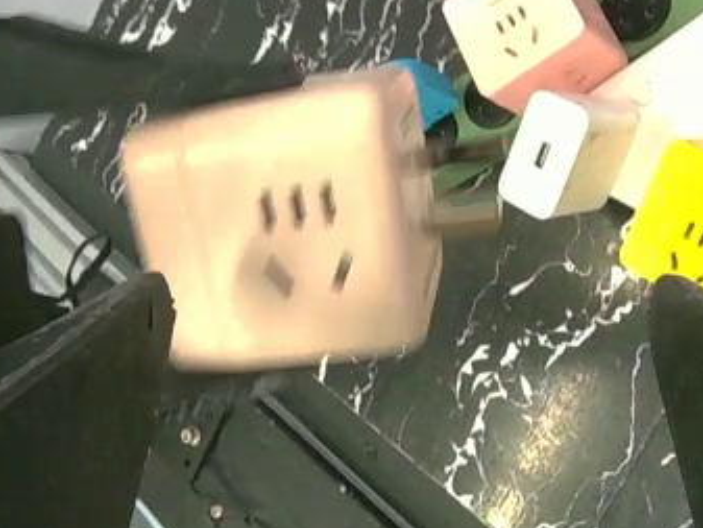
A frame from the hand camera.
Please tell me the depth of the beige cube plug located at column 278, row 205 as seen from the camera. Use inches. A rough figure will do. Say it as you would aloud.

six inches

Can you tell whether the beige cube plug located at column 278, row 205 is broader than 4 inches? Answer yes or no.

no

